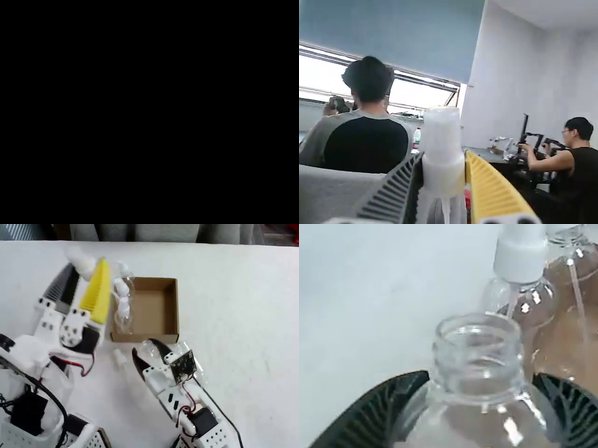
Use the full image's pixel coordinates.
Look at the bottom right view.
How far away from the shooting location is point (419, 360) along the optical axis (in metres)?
0.30

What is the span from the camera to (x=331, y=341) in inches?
12.54

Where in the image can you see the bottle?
[476,399]

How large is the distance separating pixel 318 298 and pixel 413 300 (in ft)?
0.25

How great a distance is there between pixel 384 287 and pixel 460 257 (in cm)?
7.6

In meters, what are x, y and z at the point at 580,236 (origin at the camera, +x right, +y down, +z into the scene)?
(0.070, -0.053, 0.223)

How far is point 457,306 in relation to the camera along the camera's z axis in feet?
1.10

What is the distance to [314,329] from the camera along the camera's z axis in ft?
1.08

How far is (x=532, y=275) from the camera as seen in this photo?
187mm

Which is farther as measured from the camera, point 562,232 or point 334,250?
point 334,250

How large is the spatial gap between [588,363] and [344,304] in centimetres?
19.3

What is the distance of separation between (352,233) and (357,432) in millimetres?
374

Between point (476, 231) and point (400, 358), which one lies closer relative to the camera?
point (400, 358)

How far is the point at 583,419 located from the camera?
10.1 centimetres

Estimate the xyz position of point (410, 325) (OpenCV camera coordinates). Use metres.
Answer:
(-0.028, -0.008, 0.324)

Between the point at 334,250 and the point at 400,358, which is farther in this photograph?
the point at 334,250

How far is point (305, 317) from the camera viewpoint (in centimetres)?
34.1

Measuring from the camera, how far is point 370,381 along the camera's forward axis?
287 mm
